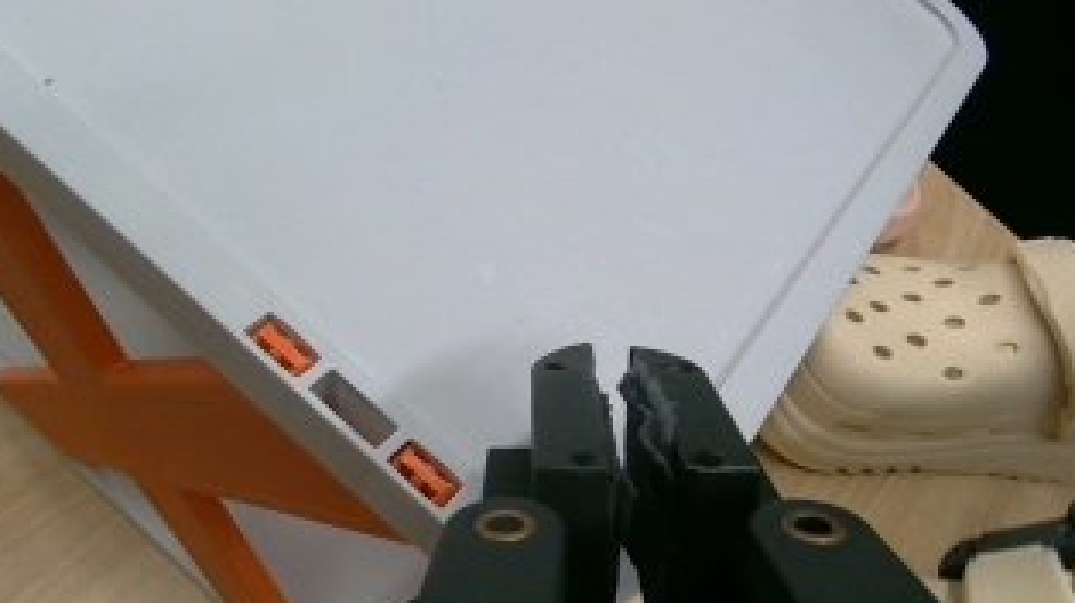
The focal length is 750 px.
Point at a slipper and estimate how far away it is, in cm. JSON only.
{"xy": [977, 375], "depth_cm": 32.0}
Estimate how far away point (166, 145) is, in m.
0.11
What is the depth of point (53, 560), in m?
0.23
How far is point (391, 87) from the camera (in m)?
0.13
